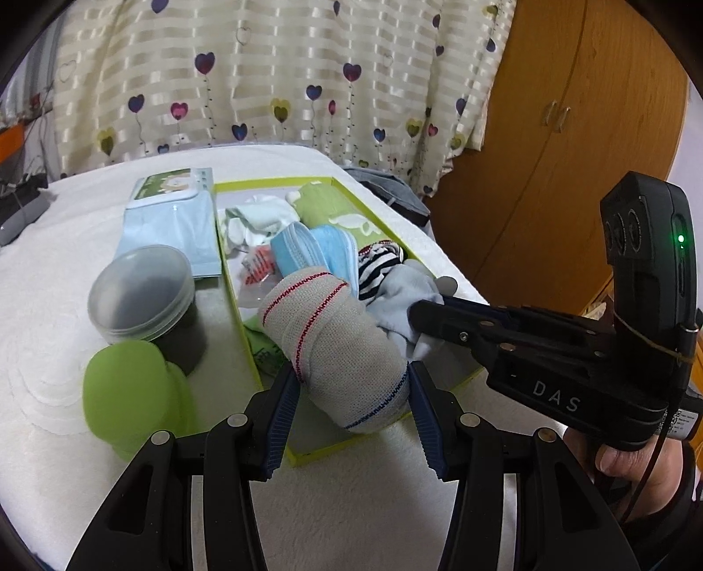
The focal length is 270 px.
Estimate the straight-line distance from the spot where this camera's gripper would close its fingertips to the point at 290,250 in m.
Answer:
0.08

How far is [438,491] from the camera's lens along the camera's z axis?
12.8 centimetres

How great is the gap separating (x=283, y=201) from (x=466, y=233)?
0.92 m

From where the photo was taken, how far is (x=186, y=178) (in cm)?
19.1

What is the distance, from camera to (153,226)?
150 millimetres

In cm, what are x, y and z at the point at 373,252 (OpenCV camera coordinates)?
(1.6, -3.3, 19.2)

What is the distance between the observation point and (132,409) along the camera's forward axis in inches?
2.94

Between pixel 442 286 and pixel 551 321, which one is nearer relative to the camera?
pixel 551 321

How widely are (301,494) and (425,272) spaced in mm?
166

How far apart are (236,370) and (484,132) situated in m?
1.05

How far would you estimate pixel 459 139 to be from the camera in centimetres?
79.4

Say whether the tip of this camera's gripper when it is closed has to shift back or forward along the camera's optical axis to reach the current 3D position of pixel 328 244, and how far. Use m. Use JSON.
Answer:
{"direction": "forward", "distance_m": 0.042}

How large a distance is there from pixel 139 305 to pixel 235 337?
0.07 metres

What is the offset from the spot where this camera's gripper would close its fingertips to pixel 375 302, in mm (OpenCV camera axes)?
(16, -32, 43)

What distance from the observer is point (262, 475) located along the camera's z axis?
2.42 inches

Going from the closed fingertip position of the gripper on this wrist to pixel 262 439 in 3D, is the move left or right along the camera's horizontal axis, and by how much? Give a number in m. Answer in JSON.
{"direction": "left", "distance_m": 0.026}

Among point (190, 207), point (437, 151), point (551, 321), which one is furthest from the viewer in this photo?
point (437, 151)

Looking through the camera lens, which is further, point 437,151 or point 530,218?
point 437,151

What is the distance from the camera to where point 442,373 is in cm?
18.9

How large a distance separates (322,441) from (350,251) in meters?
0.12

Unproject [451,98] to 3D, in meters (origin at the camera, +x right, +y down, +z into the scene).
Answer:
(0.336, -0.669, 0.681)

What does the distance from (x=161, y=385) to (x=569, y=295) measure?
97.1cm

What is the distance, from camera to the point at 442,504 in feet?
0.40

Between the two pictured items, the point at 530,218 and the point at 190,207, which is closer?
the point at 190,207

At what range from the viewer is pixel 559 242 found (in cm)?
65.3

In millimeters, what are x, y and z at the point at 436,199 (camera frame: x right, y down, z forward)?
(355, -407, 1031)

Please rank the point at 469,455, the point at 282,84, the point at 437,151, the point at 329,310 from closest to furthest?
the point at 469,455
the point at 329,310
the point at 282,84
the point at 437,151
